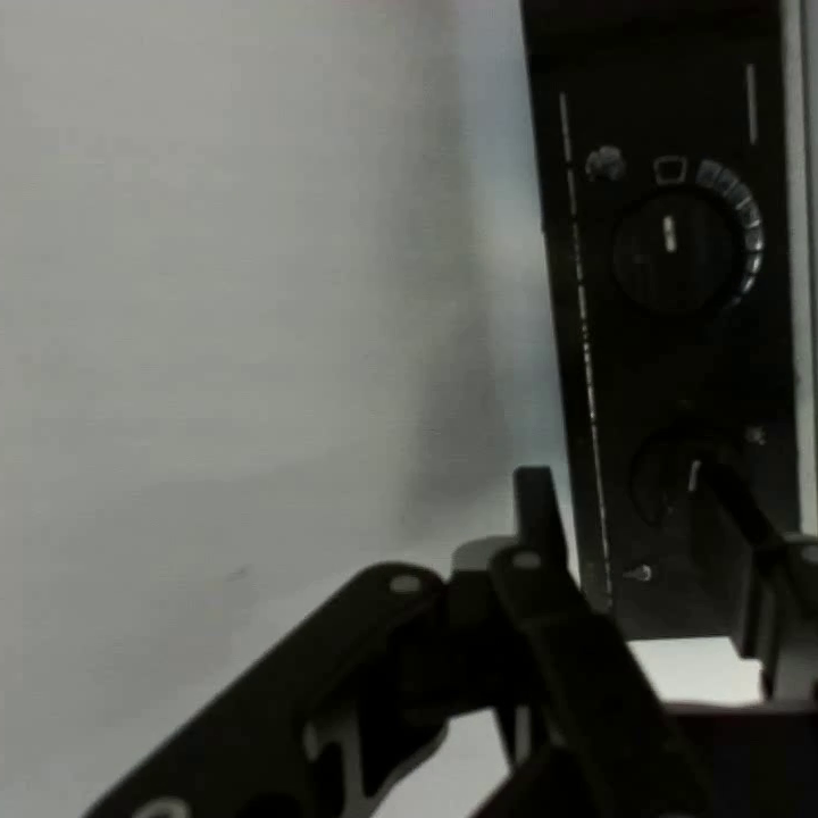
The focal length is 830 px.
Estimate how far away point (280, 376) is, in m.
0.135
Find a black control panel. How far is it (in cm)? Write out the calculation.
Pixel: (677, 351)
Opposite edges: (554, 324), (791, 304)
Size in the image = √((791 - 554)² + (324 - 304)²) = 238 px
Real size ≈ 4.9 cm
Distance = focal length × real size / size in the image = 830 × 4.9 / 238 = 17.1 cm
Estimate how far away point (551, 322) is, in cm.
18.0
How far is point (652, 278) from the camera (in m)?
0.172
